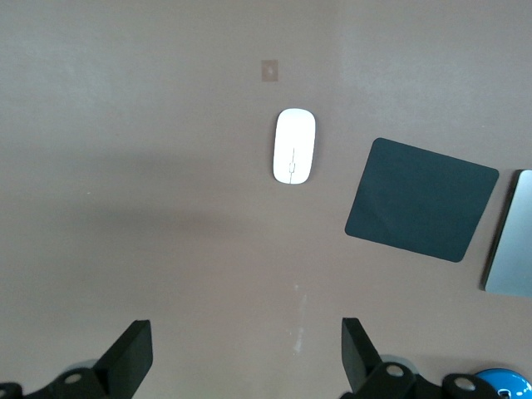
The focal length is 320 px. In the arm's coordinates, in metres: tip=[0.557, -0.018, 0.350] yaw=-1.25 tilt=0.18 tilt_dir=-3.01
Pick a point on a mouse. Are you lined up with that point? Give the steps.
Mouse: at (296, 122)
Going straight down, the gripper lands at: (269, 183)
Error right in the image ≈ 0.042 m
Error up in the image ≈ 0.092 m
Image right, in the arm's axes = (cos(yaw), sin(yaw)) = (cos(-1.25), sin(-1.25)) = (0.315, -0.949)
Image up, in the arm's axes = (-sin(yaw), cos(yaw)) = (0.949, 0.315)
Move = error right × image right + error up × image up = 0.042 × (0.315, -0.949) + 0.092 × (0.949, 0.315) = (0.101, -0.011) m
Goal = tip + move = (0.557, -0.018) + (0.101, -0.011) = (0.658, -0.029) m
Length of the move = √(0.101² + (-0.011)²) = 0.102 m
Lined up (within 0.02 m)? 0.102 ≥ 0.02, so no
